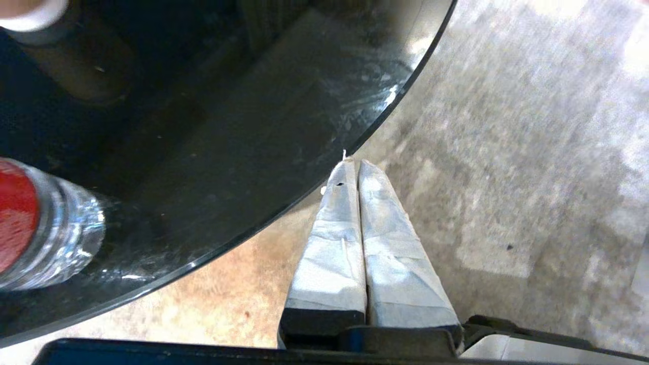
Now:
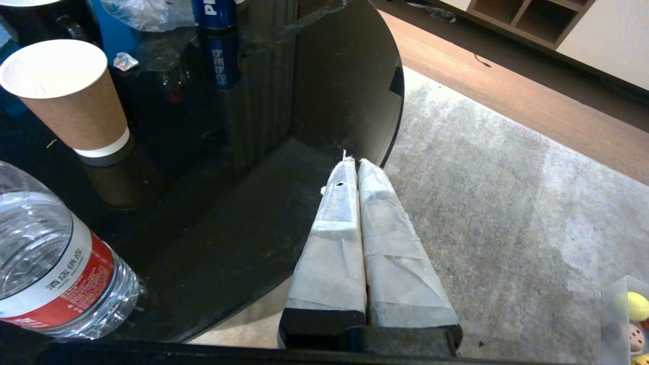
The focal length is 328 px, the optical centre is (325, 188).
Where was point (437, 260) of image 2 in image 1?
[474, 159]
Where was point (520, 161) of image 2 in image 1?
[598, 36]
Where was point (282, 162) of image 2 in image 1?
[291, 38]
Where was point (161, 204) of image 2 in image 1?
[125, 101]
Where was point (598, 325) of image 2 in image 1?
[643, 232]
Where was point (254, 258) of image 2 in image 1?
[254, 177]
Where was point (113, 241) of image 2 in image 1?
[66, 152]
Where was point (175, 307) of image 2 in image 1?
[156, 242]
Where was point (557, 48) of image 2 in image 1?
out of view
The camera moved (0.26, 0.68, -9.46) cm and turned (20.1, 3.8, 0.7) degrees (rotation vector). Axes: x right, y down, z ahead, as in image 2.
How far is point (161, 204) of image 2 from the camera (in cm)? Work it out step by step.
Same point in image 1: (125, 101)
Lens distortion: small
With the camera's turn undone = (125, 101) rotated by (-20.1, -3.8, -0.7) degrees = (100, 220)
Disparity in x = 100 - 161 = -61 px
Pixels from centre = 100 - 325 = -225 px
Depth = (focal length * move right - pixels from centre * move ahead) / disparity = (328 * 0.26 - (-225) * (-9.46)) / (-61) = (85.28 - 2128.5) / (-61) = -2043.22 / (-61) = 33.5 cm
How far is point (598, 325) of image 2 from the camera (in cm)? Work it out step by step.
Same point in image 1: (643, 232)
Lens distortion: small
With the camera's turn undone = (643, 232) rotated by (-20.1, -3.8, -0.7) degrees = (636, 349)
Disparity in x = 636 - 598 = 38 px
Pixels from centre = 636 - 325 = 311 px
Depth = (focal length * move right - pixels from centre * move ahead) / disparity = (328 * 0.26 - 311 * (-9.46)) / 38 = (85.28 - (-2942.06)) / 38 = 3027.34 / 38 = 79.7 cm
